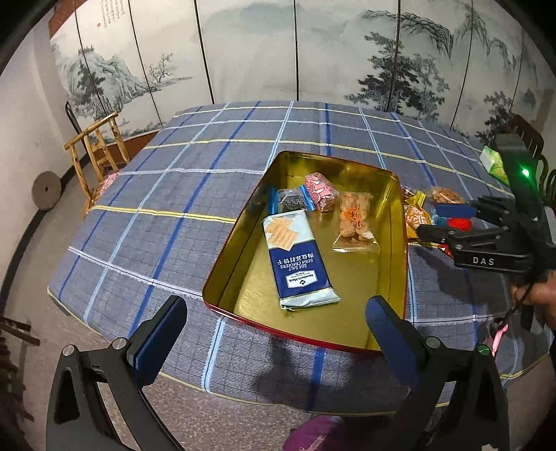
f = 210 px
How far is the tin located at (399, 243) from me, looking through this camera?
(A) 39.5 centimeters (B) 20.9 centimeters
B
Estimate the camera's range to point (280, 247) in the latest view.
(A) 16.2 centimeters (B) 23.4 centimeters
B
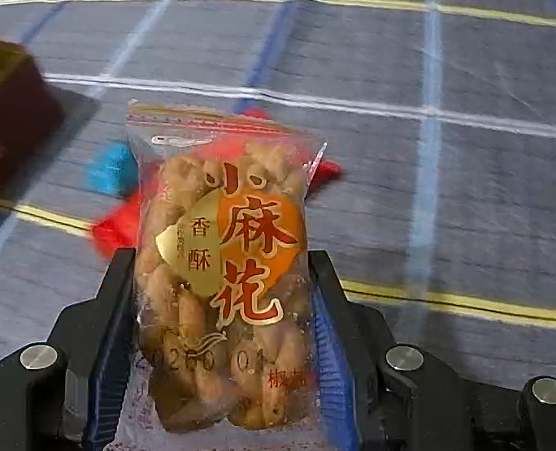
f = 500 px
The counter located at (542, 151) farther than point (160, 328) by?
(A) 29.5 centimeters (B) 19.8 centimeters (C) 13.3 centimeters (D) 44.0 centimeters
C
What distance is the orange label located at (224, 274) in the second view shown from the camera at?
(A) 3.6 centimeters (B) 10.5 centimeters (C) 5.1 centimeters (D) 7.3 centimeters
B
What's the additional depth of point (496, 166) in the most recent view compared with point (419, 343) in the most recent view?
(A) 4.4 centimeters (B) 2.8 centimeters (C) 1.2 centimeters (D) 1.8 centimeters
A
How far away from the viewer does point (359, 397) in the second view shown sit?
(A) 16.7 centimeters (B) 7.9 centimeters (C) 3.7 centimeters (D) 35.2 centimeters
B
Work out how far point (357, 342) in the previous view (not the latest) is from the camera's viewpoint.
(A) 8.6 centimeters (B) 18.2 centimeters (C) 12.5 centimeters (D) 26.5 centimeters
B
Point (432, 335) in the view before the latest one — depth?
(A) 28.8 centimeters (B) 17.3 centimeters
B
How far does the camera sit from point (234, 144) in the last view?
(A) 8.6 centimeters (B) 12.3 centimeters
B
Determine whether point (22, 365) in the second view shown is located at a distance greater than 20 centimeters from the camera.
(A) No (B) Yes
A
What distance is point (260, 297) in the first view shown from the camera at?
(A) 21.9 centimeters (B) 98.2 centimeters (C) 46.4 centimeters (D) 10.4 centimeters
A
